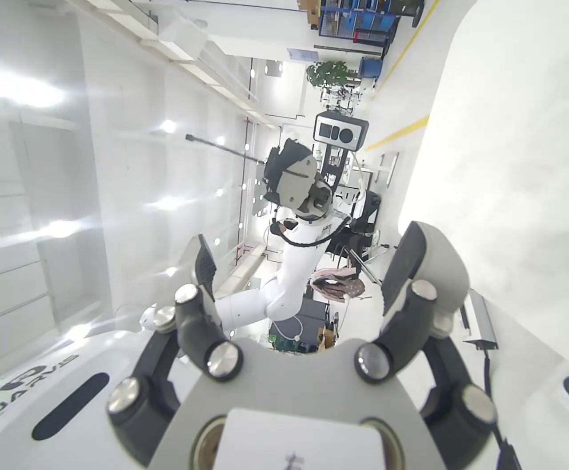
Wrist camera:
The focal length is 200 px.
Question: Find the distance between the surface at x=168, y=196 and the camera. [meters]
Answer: 5.13

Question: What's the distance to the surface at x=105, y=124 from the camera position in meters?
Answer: 3.74

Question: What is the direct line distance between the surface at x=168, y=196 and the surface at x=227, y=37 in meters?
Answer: 3.90

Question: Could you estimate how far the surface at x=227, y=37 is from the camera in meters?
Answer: 4.24

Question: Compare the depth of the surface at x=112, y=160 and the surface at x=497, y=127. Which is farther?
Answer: surface at x=112, y=160

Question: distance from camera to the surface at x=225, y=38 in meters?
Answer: 4.34

